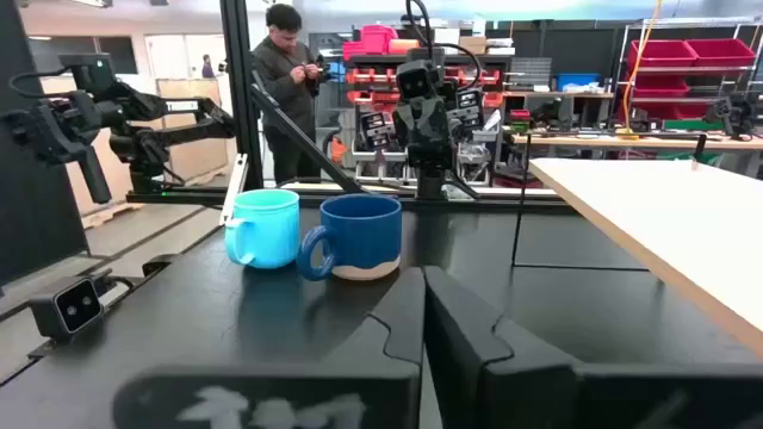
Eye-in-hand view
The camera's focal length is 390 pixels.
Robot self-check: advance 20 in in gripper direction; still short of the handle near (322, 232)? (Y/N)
N

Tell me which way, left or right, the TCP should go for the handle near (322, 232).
From what I can see, left.

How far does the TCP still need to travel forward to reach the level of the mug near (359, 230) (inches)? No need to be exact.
13 in in the pointing direction.

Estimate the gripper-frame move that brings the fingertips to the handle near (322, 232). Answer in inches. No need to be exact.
Move 3 in left, 5 in down and 13 in forward.

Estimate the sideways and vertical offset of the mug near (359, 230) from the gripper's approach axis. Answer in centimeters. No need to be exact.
The sideways and vertical offset from the gripper's axis to the mug near (359, 230) is 4 cm left and 12 cm down.

